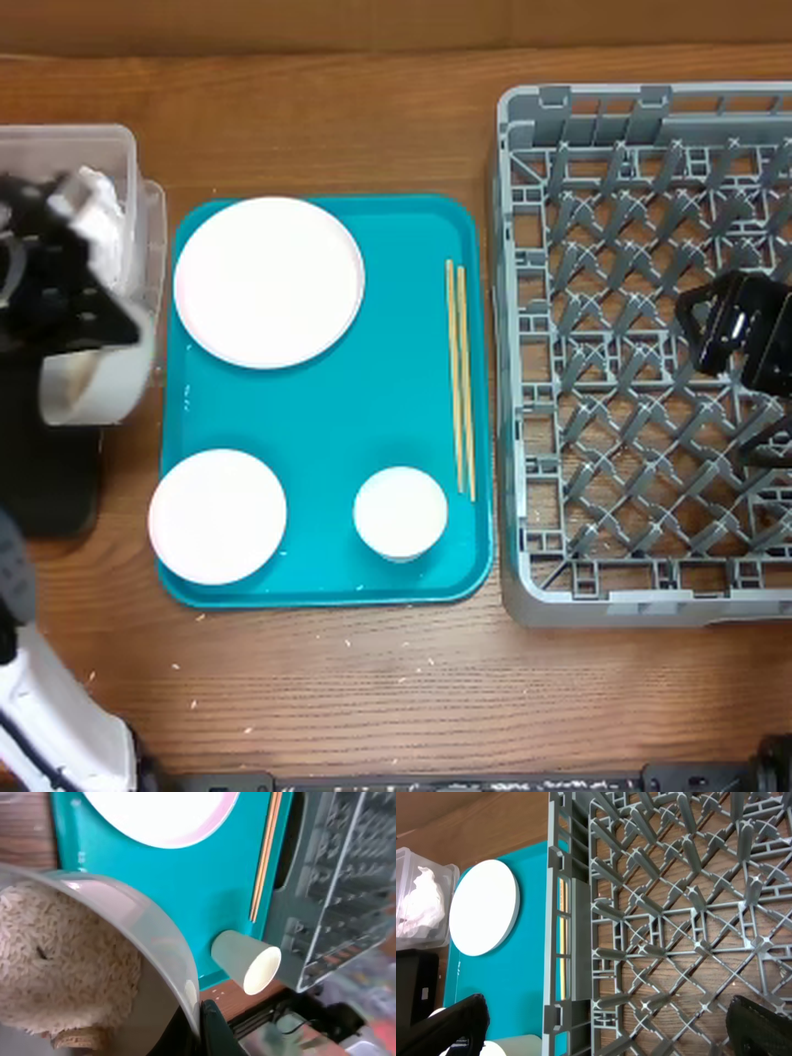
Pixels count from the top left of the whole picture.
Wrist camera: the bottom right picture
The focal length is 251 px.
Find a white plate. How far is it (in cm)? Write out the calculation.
Pixel: (484, 906)
Opposite edges: (469, 956), (501, 861)
Size in the image = √((501 − 469)² + (956 − 861)²) = 100 px
True size ≈ 18.7 cm
Distance from the camera = focal length × true size ÷ size in the image = 251 × 18.7 ÷ 100 = 46.9 cm
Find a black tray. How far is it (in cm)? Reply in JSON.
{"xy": [400, 979], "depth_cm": 57.3}
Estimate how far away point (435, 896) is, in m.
0.537
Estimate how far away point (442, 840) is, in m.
0.627
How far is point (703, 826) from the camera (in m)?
0.324
